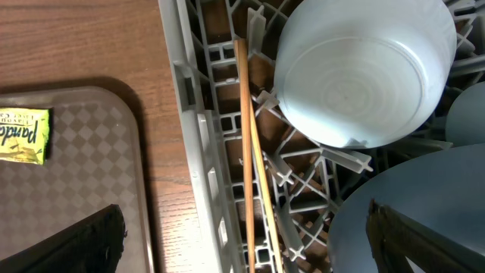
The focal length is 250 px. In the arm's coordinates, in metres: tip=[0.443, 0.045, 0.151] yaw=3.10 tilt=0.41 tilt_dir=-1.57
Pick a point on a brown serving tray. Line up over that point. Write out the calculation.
Brown serving tray: at (88, 178)
Where the gripper would land: (243, 170)
Error right in the image ≈ -0.164 m
Error up in the image ≈ -0.014 m
Image right, in the arm's axes = (cos(yaw), sin(yaw)) = (cos(3.10), sin(3.10)) = (-0.999, 0.042)
Image up, in the arm's axes = (-sin(yaw), cos(yaw)) = (-0.042, -0.999)
Move = error right × image right + error up × image up = -0.164 × (-0.999, 0.042) + (-0.014) × (-0.042, -0.999) = (0.164, 0.007) m
Target = tip + move = (0.443, 0.045) + (0.164, 0.007) = (0.607, 0.052) m
Length of the move = √(0.164² + 0.007²) = 0.164 m
Lined up before moving (within 0.02 m)? 0.164 ≥ 0.02, so no
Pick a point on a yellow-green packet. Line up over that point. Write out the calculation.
Yellow-green packet: at (24, 122)
Where the gripper would land: (243, 170)
Error right in the image ≈ -0.224 m
Error up in the image ≈ 0.045 m
Image right, in the arm's axes = (cos(yaw), sin(yaw)) = (cos(3.10), sin(3.10)) = (-0.999, 0.042)
Image up, in the arm's axes = (-sin(yaw), cos(yaw)) = (-0.042, -0.999)
Move = error right × image right + error up × image up = -0.224 × (-0.999, 0.042) + 0.045 × (-0.042, -0.999) = (0.222, -0.054) m
Target = tip + move = (0.443, 0.045) + (0.222, -0.054) = (0.665, -0.009) m
Length of the move = √(0.222² + (-0.054)²) = 0.228 m
Lined up before moving (within 0.02 m)? 0.228 ≥ 0.02, so no
